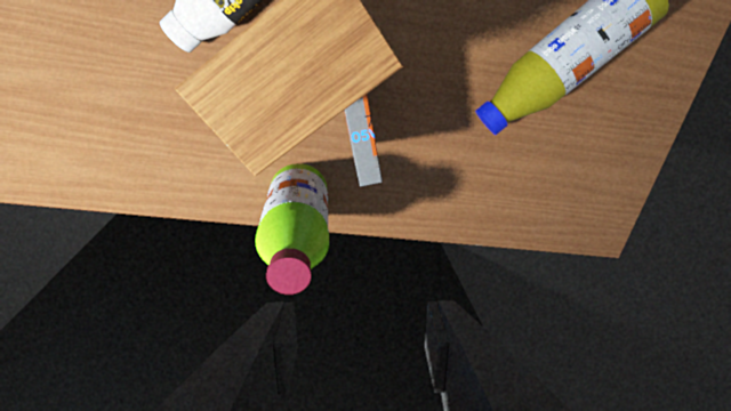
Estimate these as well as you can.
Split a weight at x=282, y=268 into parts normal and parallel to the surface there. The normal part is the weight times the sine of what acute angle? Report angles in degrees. 90
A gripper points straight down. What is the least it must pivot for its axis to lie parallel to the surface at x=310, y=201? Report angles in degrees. 0
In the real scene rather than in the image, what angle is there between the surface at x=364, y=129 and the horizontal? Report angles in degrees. 0
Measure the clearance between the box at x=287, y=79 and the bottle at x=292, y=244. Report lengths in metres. 0.066
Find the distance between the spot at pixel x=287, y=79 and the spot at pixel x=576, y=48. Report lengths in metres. 0.273
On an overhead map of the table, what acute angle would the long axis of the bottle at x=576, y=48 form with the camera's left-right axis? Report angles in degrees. 41
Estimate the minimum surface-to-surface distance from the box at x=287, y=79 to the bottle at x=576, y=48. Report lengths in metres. 0.120
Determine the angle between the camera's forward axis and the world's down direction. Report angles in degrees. 26
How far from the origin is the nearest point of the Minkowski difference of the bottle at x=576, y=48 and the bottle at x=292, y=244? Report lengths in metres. 0.159
